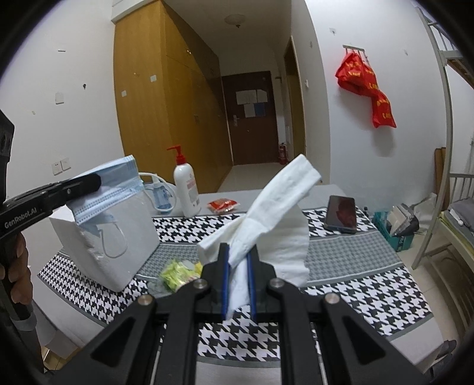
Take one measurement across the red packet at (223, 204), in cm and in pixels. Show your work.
Physical size ≈ 7.6 cm
Endpoints: (210, 209), (235, 201)
Size in pixels = √((235 − 210)² + (209 − 201)²) = 26 px
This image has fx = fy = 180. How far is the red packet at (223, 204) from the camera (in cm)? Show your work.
Distance from the camera = focal length × physical size / size in pixels = 180 × 7.6 / 26 = 52.6 cm
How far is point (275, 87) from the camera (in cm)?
319.9
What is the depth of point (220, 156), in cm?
304.6
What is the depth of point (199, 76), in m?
2.030
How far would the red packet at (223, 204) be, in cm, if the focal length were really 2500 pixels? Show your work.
Distance from the camera = focal length × physical size / size in pixels = 2500 × 7.6 / 26 = 730.8 cm
